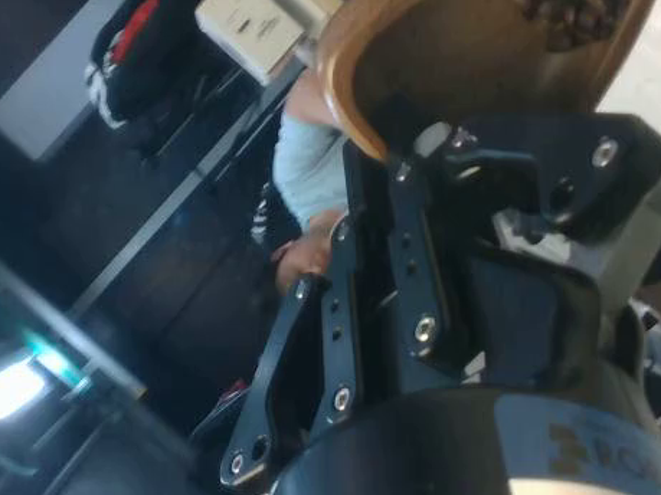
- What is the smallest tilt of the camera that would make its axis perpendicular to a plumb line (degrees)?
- roughly 3°
